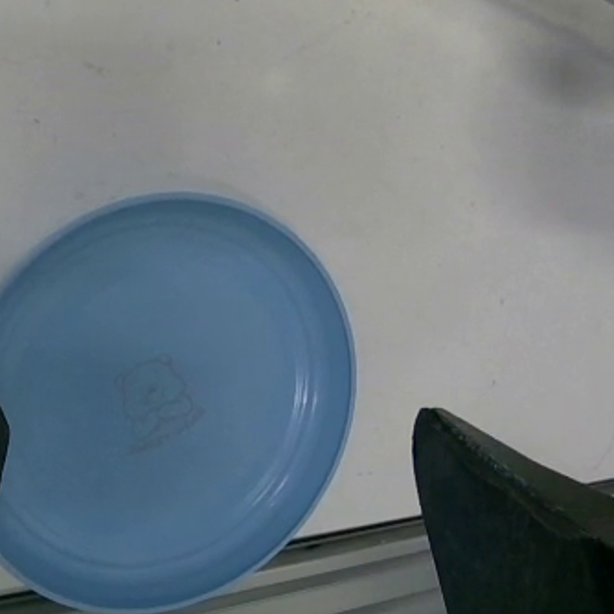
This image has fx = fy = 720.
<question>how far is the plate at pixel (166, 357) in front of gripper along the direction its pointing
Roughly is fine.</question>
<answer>13 cm</answer>
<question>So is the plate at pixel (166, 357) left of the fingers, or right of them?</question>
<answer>left</answer>
